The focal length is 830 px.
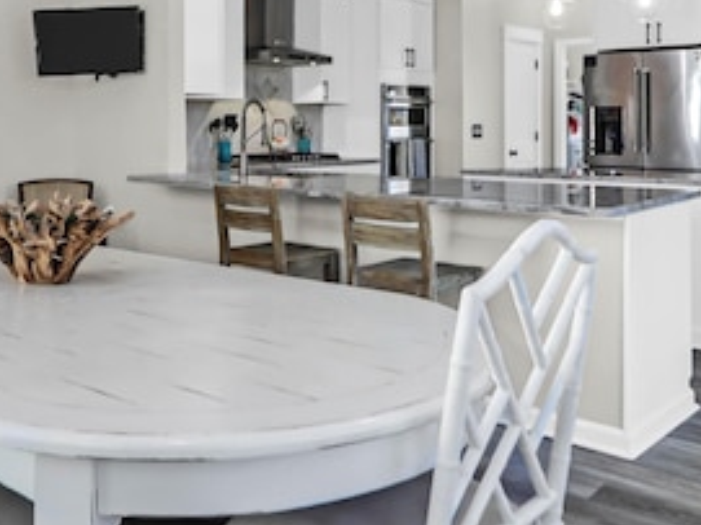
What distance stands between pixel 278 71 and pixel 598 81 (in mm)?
2443

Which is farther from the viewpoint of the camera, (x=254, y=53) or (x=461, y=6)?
(x=461, y=6)

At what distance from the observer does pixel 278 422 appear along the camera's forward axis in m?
1.20

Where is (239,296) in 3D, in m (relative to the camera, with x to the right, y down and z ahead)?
(-0.28, 0.08, 2.06)

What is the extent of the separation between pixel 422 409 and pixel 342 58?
198 inches

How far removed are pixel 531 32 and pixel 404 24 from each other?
1692 millimetres

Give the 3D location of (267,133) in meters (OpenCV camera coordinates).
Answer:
(-0.59, -0.91, 5.71)

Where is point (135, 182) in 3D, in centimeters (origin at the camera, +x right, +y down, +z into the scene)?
(-119, -45, 448)

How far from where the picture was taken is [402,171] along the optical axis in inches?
269

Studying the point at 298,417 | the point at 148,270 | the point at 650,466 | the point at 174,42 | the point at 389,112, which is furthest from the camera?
the point at 389,112

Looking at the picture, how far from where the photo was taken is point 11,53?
4.58m

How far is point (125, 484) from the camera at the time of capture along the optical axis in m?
1.16

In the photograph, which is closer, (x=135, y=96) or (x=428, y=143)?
(x=135, y=96)

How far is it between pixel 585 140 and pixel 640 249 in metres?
3.69

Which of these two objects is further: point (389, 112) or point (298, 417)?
point (389, 112)

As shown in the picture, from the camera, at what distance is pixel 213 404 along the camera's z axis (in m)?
1.26

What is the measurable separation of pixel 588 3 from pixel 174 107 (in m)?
5.30

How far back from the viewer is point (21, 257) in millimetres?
2095

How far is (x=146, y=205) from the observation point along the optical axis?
447 cm

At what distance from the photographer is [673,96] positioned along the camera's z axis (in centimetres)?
601

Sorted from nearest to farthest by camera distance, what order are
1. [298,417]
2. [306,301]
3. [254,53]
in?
[298,417] < [306,301] < [254,53]

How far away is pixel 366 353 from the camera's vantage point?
61.2 inches

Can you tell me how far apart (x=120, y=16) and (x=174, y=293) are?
2791 mm
